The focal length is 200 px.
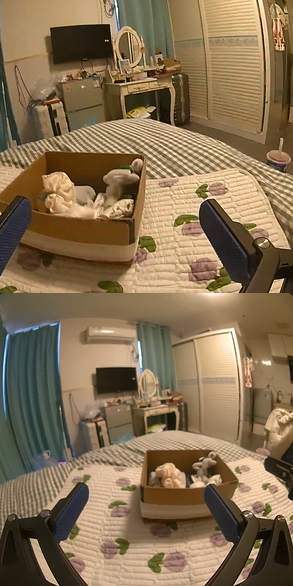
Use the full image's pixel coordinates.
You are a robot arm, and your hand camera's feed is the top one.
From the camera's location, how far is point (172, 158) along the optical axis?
53.0 cm

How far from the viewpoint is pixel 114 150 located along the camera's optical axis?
0.587m

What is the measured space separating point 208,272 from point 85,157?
0.305 meters

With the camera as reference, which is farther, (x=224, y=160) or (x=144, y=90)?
(x=144, y=90)

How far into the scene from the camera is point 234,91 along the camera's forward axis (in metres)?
2.068

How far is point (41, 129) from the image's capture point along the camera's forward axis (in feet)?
5.338

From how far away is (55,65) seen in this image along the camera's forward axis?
1.852m

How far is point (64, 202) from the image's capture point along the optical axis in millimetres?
299

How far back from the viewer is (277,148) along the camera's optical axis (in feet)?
5.898

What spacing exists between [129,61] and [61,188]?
2256 millimetres

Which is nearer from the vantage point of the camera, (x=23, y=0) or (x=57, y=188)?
(x=57, y=188)

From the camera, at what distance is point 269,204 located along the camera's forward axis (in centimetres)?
33.1

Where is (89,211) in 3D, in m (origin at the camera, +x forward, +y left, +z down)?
(0.279, 0.082, 0.097)

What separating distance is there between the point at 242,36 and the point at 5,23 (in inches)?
98.77

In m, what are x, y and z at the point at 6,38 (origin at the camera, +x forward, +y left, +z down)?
(1.468, 1.403, -1.134)

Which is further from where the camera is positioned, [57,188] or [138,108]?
[138,108]

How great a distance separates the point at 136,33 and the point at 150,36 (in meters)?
0.228
